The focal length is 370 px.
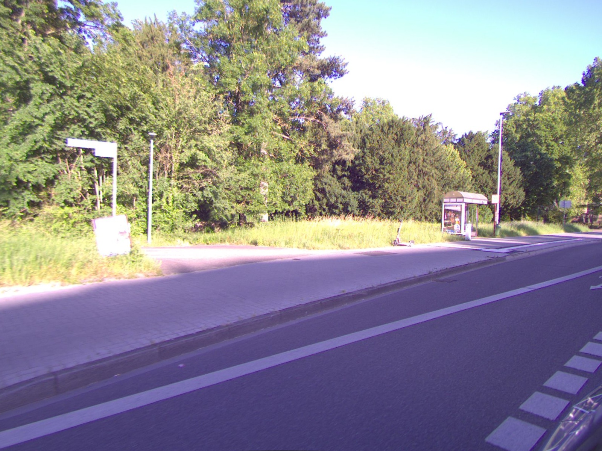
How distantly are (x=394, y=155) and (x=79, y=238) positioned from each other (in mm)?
49007

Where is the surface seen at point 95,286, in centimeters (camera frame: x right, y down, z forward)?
(-368, 105, 654)

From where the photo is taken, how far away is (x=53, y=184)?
608 inches

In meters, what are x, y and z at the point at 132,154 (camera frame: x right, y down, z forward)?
(-8.18, -3.31, 17.74)

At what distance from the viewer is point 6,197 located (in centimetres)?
1416

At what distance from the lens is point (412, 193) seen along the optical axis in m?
49.4

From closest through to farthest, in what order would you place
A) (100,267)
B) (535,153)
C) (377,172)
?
(100,267)
(377,172)
(535,153)

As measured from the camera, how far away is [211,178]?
18.7 metres

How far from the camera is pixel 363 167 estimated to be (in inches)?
2071

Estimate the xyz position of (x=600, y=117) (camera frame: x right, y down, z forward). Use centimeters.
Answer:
(5148, -1794, 6637)

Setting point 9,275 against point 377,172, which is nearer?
point 9,275

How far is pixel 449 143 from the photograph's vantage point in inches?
2461

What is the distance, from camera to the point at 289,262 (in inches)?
411

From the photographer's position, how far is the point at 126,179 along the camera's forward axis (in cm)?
1606

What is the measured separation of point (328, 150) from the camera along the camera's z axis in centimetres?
4266

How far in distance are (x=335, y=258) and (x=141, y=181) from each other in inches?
417

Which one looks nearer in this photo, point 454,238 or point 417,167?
point 454,238

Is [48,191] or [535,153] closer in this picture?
[48,191]

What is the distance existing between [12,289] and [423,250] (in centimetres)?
1299

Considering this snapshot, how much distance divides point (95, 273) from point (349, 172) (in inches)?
2023

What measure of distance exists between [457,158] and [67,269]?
206 feet

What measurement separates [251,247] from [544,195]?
258 ft

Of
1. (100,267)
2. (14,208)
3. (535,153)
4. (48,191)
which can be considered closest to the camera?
(100,267)
